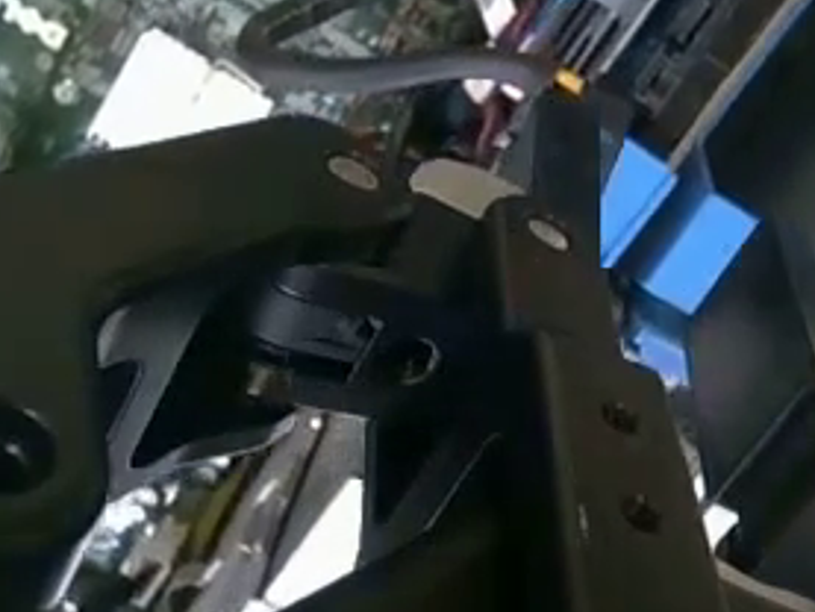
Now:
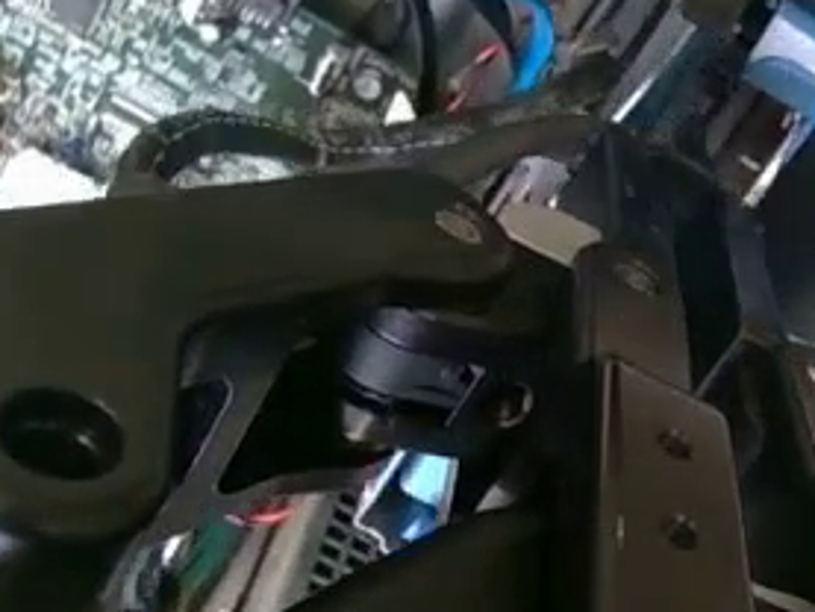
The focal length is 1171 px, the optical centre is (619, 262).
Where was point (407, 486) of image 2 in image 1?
hidden
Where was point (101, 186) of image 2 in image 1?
[212, 64]
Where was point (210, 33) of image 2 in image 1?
out of view
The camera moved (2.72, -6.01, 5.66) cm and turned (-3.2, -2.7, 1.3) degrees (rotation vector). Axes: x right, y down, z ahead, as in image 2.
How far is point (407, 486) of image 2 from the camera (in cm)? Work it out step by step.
Match in image 1: hidden, so can't triangulate
Depth ≈ 19.1 cm
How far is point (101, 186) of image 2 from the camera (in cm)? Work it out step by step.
Match in image 1: (212, 64)
Lens distortion: small
Corrected for the turn = (212, 64) rotated by (3.2, 2.7, -1.3) degrees = (264, 8)
Shift in y = 8 - 186 = -178 px
Pixels from centre = 8 - 262 = -254 px
Depth = (focal length × move down - pixels from centre × move ahead) / shift = (1171 × (-6.01) - (-254) × 5.66) / (-178) = (-7037.71 - (-1437.64)) / (-178) = -5600.07 / (-178) = 31.5 cm
